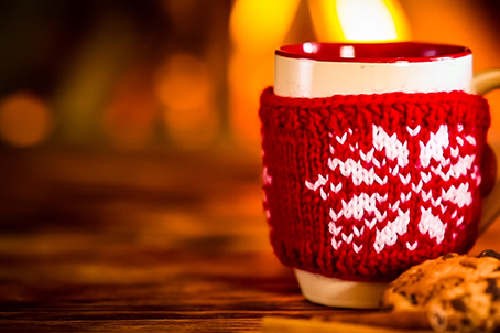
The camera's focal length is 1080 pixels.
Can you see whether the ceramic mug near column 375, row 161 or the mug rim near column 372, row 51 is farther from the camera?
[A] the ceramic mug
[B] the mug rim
B
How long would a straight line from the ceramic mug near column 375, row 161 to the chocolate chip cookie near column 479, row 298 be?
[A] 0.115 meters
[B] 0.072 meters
B
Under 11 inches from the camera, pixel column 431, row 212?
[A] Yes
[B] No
B
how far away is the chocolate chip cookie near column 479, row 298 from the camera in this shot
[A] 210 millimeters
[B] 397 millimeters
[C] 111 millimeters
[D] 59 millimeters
B
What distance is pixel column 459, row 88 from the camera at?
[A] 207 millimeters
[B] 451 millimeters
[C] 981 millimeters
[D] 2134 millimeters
B
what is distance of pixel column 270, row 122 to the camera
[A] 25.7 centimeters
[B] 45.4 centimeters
B
